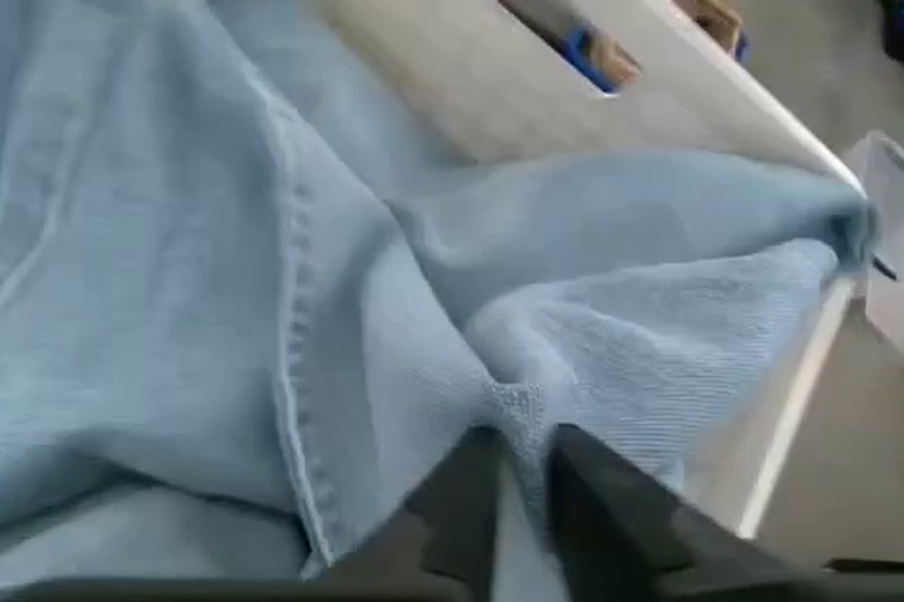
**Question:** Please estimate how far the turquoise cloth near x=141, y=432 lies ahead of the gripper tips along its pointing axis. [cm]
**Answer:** Depth-wise, along the approach, the turquoise cloth near x=141, y=432 lies in front of the fingers by 4.5 cm.

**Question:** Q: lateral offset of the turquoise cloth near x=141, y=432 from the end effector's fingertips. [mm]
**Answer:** The side-to-side move that centers the gripper on the turquoise cloth near x=141, y=432 is 92 mm left.

